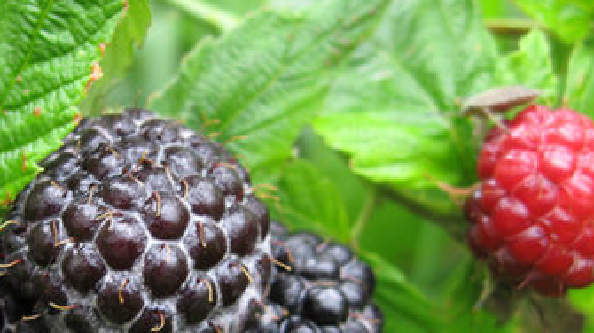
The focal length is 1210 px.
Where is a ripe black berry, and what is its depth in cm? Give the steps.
Location: (139, 245)
Endpoints: (36, 178), (252, 316)
Apparent size = sqrt((252 - 36)^2 + (316 - 178)^2) = 256 px
Actual size ≈ 1.3 cm
Depth = focal length * actual size / apparent size = 1210 * 1.3 / 256 = 6.1 cm
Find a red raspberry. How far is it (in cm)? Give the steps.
Location: (552, 201)
Endpoints: (531, 287), (573, 112)
Apparent size = sqrt((573 - 531)^2 + (287 - 112)^2) = 180 px
Actual size ≈ 1.0 cm
Depth = focal length * actual size / apparent size = 1210 * 1.0 / 180 = 6.7 cm
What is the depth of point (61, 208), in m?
0.06
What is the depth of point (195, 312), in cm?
5.9
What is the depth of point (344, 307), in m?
0.07
